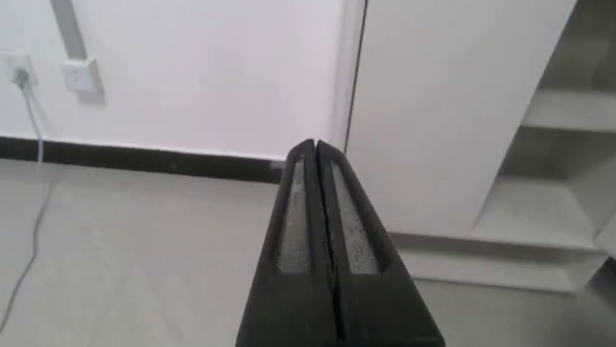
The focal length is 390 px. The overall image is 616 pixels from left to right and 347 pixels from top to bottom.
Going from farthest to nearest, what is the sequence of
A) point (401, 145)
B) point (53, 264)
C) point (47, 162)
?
1. point (47, 162)
2. point (53, 264)
3. point (401, 145)

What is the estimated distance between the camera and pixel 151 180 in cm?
91.1

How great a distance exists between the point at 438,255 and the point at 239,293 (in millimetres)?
410

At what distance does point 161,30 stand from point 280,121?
11.92 inches

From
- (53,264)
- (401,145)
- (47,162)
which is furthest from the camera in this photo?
(47,162)

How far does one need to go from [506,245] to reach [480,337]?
0.22 m

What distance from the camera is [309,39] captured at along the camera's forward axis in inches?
29.31

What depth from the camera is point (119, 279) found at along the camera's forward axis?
72.8 cm

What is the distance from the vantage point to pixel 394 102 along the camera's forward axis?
54.3 centimetres

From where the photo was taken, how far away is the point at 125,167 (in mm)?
923

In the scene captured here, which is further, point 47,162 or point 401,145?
point 47,162

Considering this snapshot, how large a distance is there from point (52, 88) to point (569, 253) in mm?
1141

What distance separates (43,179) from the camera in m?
0.89

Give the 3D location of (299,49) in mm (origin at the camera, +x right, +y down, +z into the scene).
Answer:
(-19, -241, 757)

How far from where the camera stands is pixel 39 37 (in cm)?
75.5

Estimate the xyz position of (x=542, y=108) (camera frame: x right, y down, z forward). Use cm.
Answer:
(38.2, -10.7, 65.8)

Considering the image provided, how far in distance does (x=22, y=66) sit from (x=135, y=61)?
258mm

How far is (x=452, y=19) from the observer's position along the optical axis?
474 mm

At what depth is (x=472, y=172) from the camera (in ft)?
2.03

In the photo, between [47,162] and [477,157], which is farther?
[47,162]

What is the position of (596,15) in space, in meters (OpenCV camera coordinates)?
(0.485, -0.268, 0.679)

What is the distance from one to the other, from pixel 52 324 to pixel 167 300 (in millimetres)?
201
